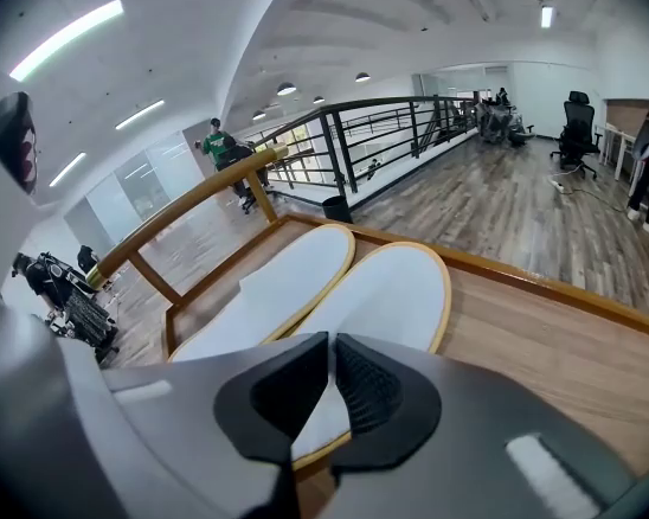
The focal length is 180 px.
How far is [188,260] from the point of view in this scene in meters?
2.14

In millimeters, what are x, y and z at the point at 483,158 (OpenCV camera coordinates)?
(2447, -1519, 1883)

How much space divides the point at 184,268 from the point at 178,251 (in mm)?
882

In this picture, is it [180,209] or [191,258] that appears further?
[191,258]

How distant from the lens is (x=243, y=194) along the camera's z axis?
2.68m

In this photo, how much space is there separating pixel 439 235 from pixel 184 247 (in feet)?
11.64

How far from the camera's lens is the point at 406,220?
1349 mm

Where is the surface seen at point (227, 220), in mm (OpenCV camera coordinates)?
(-1658, -635, 2818)

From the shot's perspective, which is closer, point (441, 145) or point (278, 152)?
point (278, 152)

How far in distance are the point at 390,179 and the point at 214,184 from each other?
2.12 meters

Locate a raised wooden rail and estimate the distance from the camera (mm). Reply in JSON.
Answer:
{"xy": [191, 204], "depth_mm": 238}

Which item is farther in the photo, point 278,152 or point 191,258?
point 191,258

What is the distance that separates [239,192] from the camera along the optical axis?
264.3cm

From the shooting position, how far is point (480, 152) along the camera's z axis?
2096 millimetres

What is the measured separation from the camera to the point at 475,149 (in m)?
2.25

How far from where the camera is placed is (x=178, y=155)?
11.650ft

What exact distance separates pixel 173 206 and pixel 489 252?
1.39 m

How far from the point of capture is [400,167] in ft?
6.96
